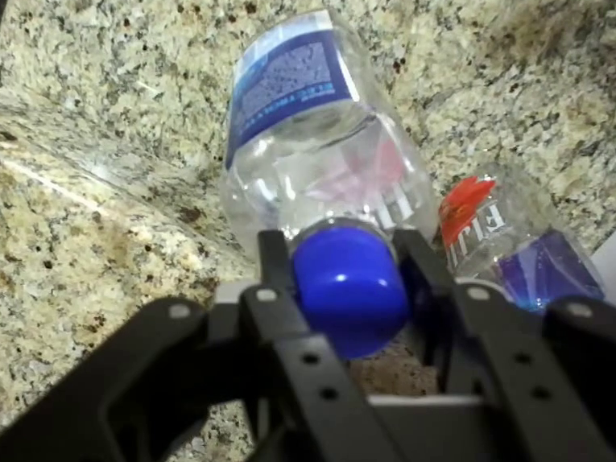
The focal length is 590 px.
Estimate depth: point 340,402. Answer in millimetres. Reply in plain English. That's 89 mm.
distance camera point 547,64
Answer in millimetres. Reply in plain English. Depth: 395 mm.
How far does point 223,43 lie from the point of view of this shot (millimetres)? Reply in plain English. The camera is 404 mm from point 223,43.
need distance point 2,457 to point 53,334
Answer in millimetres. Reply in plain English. Around 332 mm.
